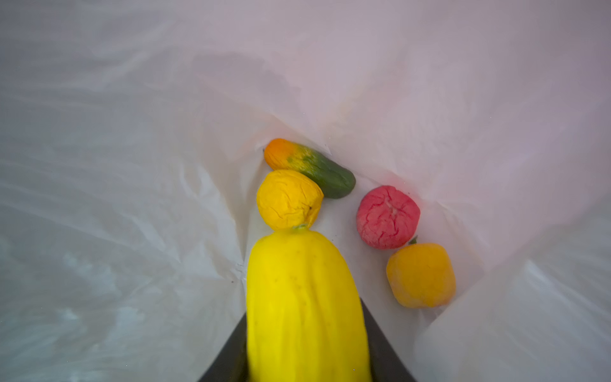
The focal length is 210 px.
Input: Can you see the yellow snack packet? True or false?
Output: false
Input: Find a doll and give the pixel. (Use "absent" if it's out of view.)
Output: absent
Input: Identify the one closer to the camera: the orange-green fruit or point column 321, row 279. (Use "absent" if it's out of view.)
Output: point column 321, row 279
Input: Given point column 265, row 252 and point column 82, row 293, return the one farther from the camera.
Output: point column 82, row 293
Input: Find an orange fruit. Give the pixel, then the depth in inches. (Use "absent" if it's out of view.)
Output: column 420, row 274, 8.3 inches
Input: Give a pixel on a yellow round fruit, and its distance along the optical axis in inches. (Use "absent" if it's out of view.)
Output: column 288, row 199, 8.9 inches
